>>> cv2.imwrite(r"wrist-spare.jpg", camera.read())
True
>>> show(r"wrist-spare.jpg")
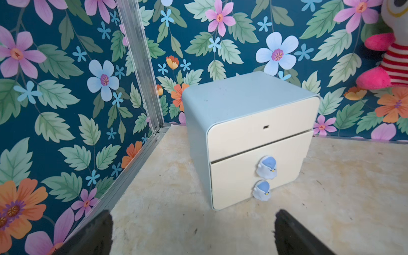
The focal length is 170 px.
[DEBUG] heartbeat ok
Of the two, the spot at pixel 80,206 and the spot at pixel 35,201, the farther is the spot at pixel 80,206.
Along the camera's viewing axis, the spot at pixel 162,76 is 49.8 cm out.
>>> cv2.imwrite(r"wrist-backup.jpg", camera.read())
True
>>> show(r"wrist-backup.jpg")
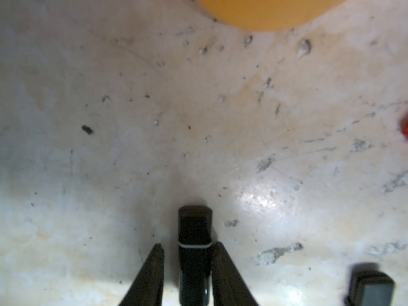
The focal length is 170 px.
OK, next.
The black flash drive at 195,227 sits 8.0 cm from the camera.
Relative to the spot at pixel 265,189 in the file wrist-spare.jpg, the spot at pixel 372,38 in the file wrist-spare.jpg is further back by 4.4 cm.
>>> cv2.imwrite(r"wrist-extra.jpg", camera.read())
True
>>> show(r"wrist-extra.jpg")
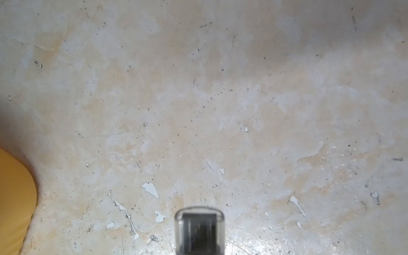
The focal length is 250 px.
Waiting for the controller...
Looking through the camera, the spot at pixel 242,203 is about 23.6 cm away.
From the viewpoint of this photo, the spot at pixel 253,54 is 22.8 cm away.
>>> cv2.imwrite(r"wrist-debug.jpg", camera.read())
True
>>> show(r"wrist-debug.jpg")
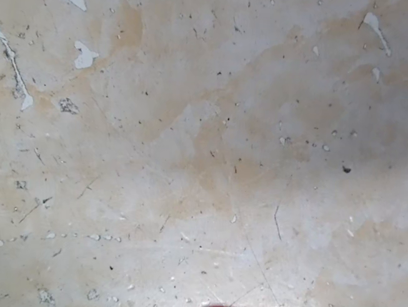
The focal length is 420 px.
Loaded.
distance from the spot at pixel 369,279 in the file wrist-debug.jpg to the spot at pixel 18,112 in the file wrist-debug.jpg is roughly 18.8 cm
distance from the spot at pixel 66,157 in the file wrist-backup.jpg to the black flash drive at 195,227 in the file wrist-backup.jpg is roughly 6.9 cm
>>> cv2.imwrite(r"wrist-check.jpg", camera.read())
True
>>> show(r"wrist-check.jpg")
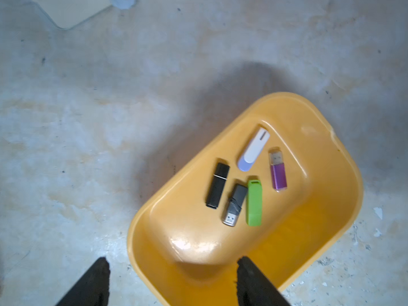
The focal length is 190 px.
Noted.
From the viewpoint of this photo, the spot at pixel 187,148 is 25.6 cm away.
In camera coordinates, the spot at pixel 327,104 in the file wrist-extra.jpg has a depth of 22.0 cm.
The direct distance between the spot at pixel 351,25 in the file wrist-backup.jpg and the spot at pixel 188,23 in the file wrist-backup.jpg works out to 6.4 cm.
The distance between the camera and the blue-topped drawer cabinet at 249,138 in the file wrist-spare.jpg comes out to 22.9 cm.
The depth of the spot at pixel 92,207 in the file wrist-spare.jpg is 35.0 cm.
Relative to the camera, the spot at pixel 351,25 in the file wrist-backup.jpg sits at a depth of 7.2 cm.
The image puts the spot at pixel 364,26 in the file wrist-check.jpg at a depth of 29.8 cm.
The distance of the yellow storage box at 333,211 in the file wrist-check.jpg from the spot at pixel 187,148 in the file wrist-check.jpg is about 18.1 cm.
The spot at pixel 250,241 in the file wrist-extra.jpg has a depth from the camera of 23.7 cm.
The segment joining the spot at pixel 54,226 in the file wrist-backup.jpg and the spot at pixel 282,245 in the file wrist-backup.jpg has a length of 12.1 cm.
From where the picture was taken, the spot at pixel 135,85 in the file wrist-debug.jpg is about 20.5 cm away.
